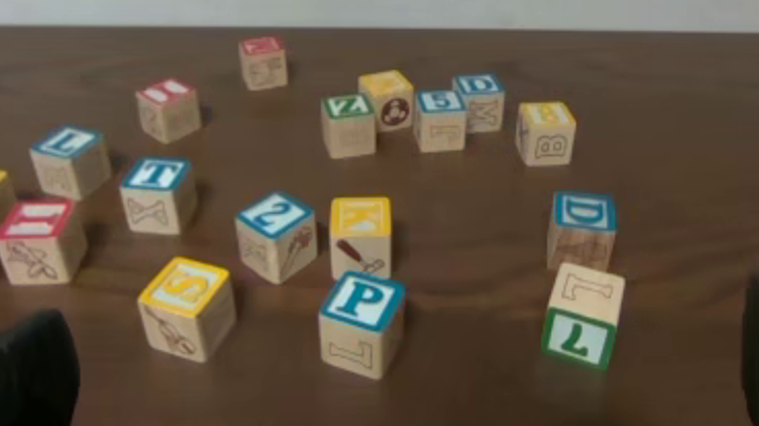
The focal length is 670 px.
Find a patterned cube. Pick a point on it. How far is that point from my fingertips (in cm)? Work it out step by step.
Where the fingertips would meet: at (401, 374), depth ≈ 9.5 cm
Patterned cube: at (274, 225), depth ≈ 33.3 cm
Forward = object depth − fingertip depth = 33.3 − 9.5 = 23.8 cm
Right of the fingertips ≈ -6.4 cm
Down from the fingertips ≈ 1.3 cm
Total distance = √(forward² + right² + down²) = √(23.8² + (-6.4)² + 1.3²) = 24.7 cm
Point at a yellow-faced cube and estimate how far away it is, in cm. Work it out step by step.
Position in the image: (544, 130)
Edges: (546, 103), (546, 165)
Span in pixels = 165 − 103 = 62 px
Real span ≈ 4.0 cm
Depth = focal length × real span / span in pixels = 670 × 4.0 / 62 = 43.2 cm
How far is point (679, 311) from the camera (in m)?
0.334
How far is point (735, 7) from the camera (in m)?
0.626
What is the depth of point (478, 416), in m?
0.280
